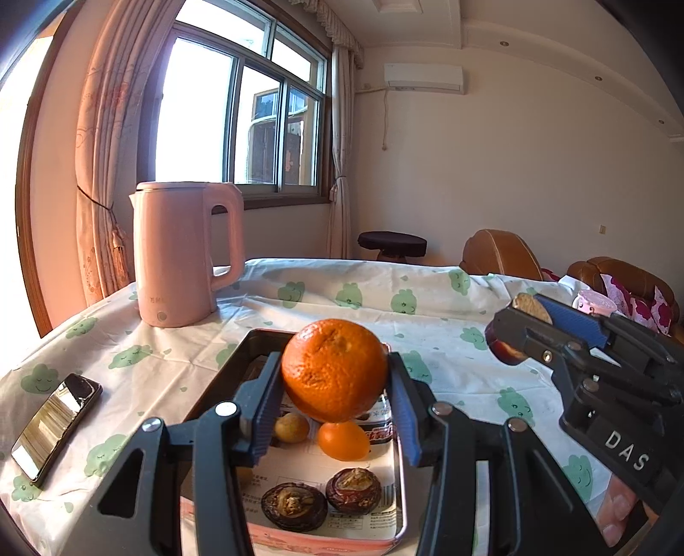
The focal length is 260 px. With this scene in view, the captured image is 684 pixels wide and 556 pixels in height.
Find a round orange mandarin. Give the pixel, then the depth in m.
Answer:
(334, 369), 0.094 m

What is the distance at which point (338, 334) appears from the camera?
0.340 feet

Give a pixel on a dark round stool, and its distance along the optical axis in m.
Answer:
[392, 244], 2.040 m

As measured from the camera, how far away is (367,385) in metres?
0.095

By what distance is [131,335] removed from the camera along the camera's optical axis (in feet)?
0.987

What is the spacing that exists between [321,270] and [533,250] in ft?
8.298

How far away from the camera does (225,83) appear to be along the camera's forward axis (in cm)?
105.9

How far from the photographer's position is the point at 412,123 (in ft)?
6.859

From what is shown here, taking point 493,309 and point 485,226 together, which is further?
point 485,226

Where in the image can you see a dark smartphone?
(56, 424)

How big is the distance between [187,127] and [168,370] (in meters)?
1.289

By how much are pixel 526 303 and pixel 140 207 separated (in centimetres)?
43.0

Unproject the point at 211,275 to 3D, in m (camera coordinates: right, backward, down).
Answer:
(-0.196, -0.385, -0.028)

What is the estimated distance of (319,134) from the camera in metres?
2.044

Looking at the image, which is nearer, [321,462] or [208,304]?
[321,462]

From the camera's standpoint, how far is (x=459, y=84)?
1658mm

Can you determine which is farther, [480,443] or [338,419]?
[338,419]

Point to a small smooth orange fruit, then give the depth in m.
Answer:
(343,441), 0.165 m

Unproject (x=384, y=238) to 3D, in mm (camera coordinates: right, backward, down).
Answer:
(407, -2097, -442)

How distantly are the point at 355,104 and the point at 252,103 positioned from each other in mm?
1373

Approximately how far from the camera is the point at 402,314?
0.404 meters

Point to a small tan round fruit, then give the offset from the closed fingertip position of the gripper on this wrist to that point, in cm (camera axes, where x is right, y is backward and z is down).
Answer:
[292,428], offset (-3.2, -4.9, 6.9)

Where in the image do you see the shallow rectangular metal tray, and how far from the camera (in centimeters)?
(400,479), 12.2 centimeters
